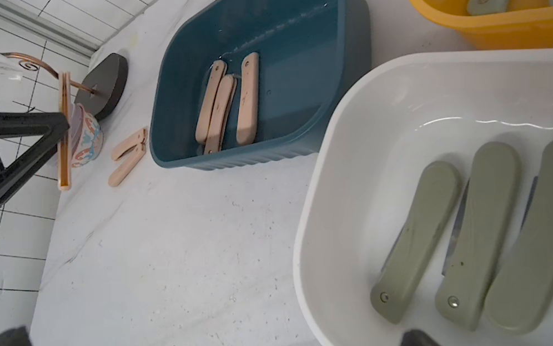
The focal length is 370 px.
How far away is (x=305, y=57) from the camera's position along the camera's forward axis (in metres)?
0.365

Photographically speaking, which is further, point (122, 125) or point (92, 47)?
point (92, 47)

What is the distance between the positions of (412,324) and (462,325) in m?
0.029

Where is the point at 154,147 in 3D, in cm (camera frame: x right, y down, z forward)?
(-13.8, -2.7, 39.8)

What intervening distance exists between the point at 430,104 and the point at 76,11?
0.762 metres

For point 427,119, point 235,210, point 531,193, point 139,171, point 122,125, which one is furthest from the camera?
point 122,125

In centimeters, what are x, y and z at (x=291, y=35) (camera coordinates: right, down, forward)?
(1.3, -13.4, 38.3)

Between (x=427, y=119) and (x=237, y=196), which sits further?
(x=237, y=196)

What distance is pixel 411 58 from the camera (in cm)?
22.7

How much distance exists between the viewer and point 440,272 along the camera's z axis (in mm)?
250

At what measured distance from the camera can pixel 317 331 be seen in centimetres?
22.5

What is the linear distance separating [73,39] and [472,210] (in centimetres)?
89.4

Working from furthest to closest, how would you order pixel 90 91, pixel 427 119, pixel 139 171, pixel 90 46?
pixel 90 46 > pixel 90 91 > pixel 139 171 > pixel 427 119

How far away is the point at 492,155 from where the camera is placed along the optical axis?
0.789 ft

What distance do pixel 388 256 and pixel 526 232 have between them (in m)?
0.074

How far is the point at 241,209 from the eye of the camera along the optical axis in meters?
0.380

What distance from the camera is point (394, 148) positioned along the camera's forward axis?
279mm

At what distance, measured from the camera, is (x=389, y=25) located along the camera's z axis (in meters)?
0.316

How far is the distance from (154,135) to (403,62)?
0.279 meters

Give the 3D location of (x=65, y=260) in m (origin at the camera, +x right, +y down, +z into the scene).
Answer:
(-0.389, 0.150, 0.642)

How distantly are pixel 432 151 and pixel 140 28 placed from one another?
584 millimetres

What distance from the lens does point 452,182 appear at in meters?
0.250
